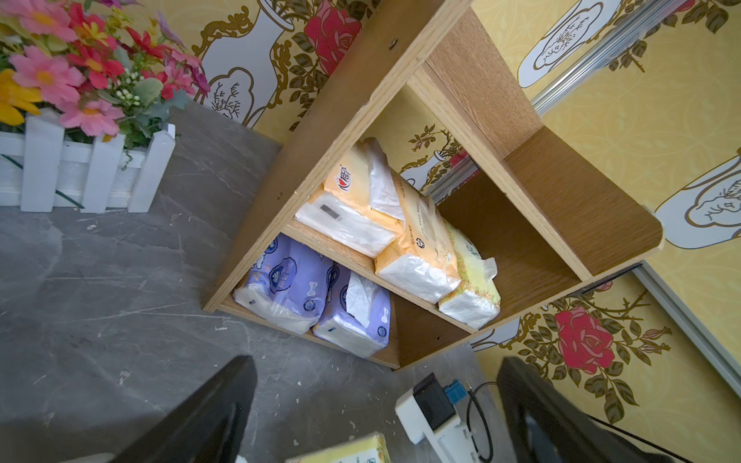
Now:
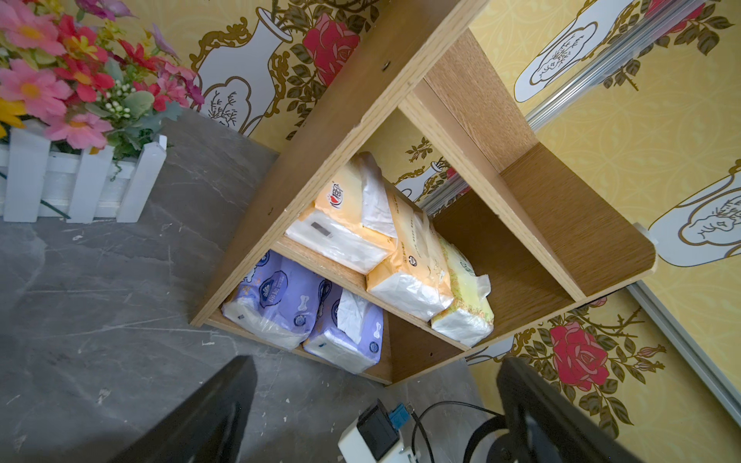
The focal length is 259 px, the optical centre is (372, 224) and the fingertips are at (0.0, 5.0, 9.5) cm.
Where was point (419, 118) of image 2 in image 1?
[427, 94]
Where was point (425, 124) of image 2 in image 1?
[433, 101]
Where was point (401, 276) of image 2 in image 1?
[409, 257]
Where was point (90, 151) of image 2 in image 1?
[102, 138]
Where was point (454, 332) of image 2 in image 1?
[461, 313]
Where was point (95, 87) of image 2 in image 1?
[107, 73]
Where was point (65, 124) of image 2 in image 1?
[79, 111]
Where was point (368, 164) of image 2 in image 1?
[374, 149]
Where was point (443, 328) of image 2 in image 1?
[451, 310]
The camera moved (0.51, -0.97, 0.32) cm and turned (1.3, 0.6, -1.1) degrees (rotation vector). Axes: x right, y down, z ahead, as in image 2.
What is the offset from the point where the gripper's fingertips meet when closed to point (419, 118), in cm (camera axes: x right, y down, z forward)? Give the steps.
Match in image 1: (427, 94)
Lens distortion: small, but non-square pixels can throw off triangulation
Depth: about 15.7 cm
Right of the camera: about 2.8 cm
Down from the camera: about -6.0 cm
From the fingertips = (right, down, depth) - fingertips = (2.8, -6.0, 15.7) - (0.0, 5.0, 9.5) = (2.8, -11.0, 6.2) cm
Between the fingers? no
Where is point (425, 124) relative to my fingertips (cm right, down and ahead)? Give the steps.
Match in image 1: (433, 101)
Lens distortion: small
With the camera's turn undone = (433, 101) rotated by (-1.3, -0.6, 1.1) degrees = (432, 110)
Parallax in y = 110 - 124 = -14 px
Pixels from centre = 110 - 224 = -114 px
Depth = (focal length * move down - pixels from centre * move ahead) / parallax = (259 * (-0.97) - (-114) * 0.32) / (-14) = (-251.23 - (-36.48)) / (-14) = -214.75 / (-14) = 15.3 cm
Right of the camera: about 3.1 cm
Down from the camera: about -5.5 cm
From the fingertips = (right, down, depth) - fingertips = (3.1, -5.5, 15.3) - (0.0, 5.0, 9.5) = (3.1, -10.5, 5.8) cm
Between the fingers? no
